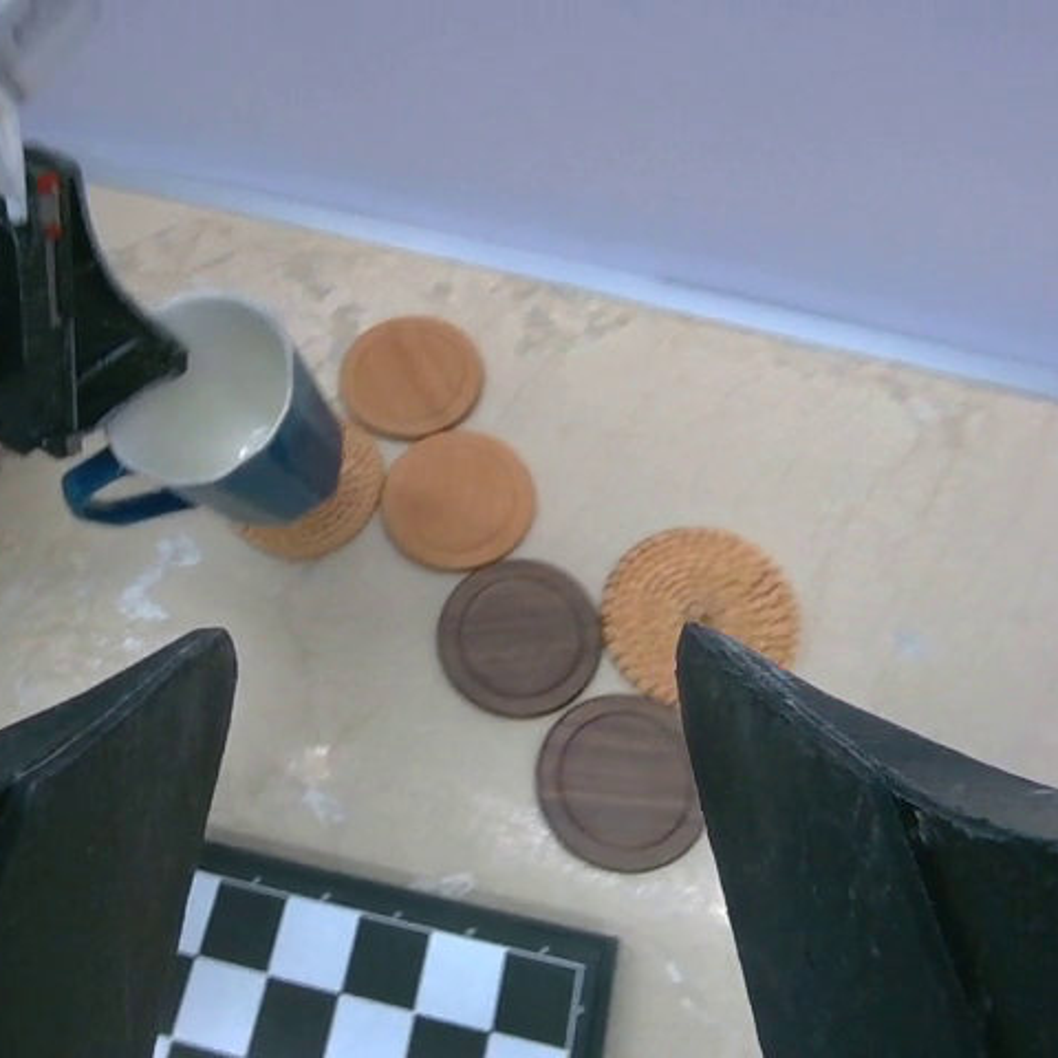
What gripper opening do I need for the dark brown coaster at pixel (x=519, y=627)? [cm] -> 8.9 centimeters.
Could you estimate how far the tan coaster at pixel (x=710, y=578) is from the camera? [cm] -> 48.7 centimeters.
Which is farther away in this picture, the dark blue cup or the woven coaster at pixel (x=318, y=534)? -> The woven coaster.
